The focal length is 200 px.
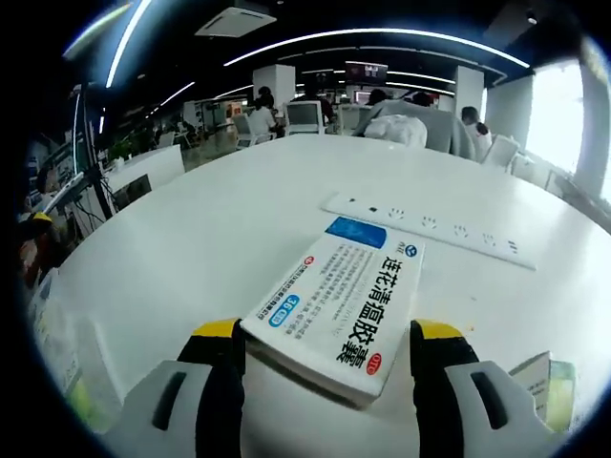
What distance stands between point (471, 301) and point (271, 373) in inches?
6.33

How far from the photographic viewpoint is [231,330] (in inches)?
3.38

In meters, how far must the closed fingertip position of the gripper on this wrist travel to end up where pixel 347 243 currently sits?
0.052

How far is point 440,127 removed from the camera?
0.805 m

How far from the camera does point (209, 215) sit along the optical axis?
0.814 feet

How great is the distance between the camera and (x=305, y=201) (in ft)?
0.895

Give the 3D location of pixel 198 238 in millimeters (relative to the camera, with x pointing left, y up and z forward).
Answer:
(151, -6, 206)

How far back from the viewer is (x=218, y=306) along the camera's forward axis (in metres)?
0.134

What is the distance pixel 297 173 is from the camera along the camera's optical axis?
371 millimetres

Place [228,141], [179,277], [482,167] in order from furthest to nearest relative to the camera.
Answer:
[228,141], [482,167], [179,277]

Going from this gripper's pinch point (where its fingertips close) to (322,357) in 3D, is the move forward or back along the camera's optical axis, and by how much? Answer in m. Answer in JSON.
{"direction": "back", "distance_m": 0.047}

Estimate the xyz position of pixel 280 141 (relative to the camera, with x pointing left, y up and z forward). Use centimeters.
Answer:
(16.6, 33.4, 67.9)

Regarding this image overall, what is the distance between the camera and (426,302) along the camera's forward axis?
0.449ft

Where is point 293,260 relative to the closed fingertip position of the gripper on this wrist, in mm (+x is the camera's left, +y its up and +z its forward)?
(40, 31, 52)

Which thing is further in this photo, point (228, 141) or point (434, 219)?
point (228, 141)

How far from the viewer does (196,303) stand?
0.134 m

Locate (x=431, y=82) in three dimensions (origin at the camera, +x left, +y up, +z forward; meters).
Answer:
(-3.007, 4.244, 3.954)

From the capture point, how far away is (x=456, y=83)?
11.424ft

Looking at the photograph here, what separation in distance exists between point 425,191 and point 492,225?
0.423ft

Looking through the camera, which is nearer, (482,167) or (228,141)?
(482,167)

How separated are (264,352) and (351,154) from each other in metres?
0.492

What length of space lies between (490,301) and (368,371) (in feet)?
0.451

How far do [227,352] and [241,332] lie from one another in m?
0.028

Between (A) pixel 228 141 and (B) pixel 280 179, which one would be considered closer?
(B) pixel 280 179

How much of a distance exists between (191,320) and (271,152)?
0.517 meters

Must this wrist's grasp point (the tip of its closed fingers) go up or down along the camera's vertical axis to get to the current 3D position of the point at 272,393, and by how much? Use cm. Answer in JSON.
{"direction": "down", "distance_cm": 3.7}

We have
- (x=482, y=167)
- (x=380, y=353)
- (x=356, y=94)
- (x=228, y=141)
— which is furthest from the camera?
(x=228, y=141)
